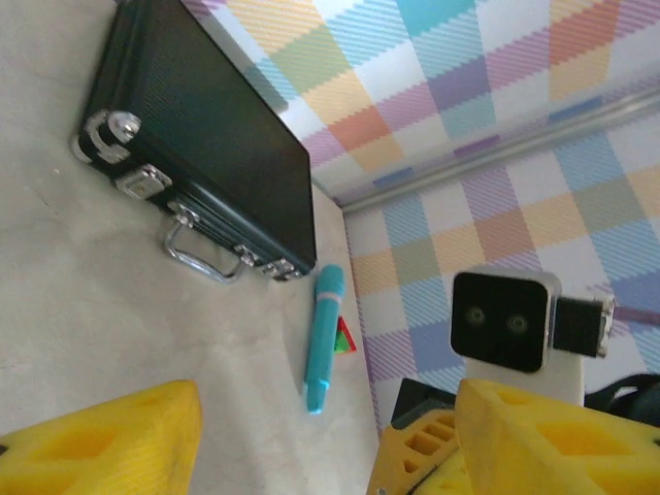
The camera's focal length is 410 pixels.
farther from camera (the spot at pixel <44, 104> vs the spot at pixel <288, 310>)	the spot at pixel <288, 310>
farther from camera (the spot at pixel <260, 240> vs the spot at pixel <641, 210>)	the spot at pixel <641, 210>
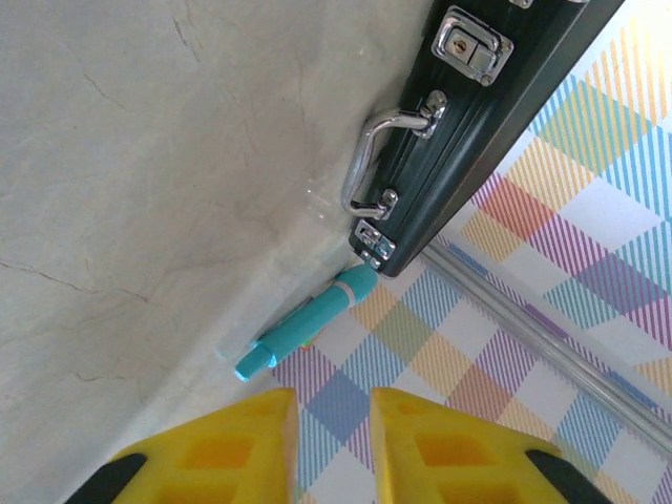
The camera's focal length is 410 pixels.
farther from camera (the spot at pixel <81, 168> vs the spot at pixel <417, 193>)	the spot at pixel <417, 193>
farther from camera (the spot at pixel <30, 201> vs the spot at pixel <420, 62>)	the spot at pixel <420, 62>
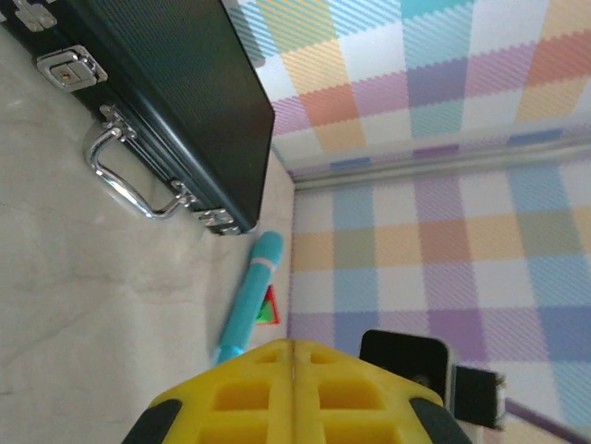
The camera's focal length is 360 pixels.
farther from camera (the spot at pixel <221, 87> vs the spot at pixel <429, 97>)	the spot at pixel <429, 97>
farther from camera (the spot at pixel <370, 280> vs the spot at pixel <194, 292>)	the spot at pixel <370, 280>
